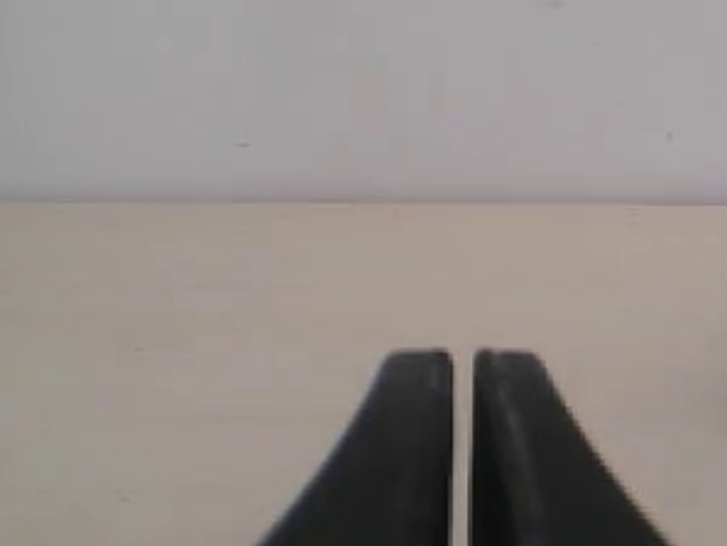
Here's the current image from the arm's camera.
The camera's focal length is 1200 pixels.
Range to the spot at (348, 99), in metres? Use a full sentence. The spot at (348, 99) sits 0.70 m from the camera.
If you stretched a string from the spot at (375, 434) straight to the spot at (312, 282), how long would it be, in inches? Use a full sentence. The Euclidean distance from the spot at (375, 434) to the spot at (312, 282) measures 21 in.
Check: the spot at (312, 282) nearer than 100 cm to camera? yes
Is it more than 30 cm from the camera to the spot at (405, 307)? yes
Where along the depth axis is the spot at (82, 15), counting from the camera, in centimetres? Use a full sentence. In this image, the depth of the spot at (82, 15) is roughly 67 cm.
